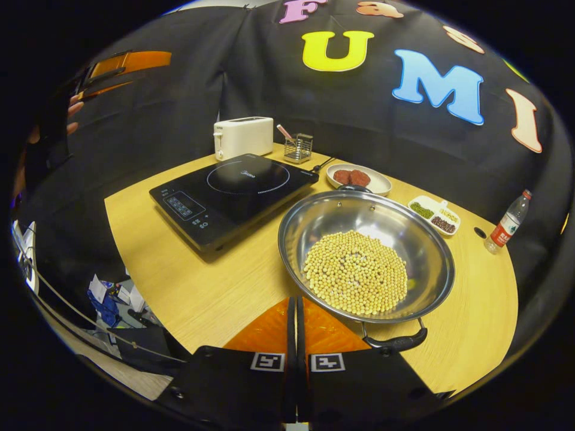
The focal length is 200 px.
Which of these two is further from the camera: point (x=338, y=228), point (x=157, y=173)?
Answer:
point (x=157, y=173)
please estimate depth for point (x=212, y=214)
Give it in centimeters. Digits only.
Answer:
30.8
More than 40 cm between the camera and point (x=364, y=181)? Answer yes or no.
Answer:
yes
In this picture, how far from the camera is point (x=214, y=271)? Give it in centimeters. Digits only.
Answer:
26.9
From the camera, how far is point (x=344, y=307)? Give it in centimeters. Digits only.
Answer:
22.4
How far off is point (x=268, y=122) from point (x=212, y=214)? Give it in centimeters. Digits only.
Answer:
49.3
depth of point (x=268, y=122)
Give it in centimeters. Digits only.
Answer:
62.0
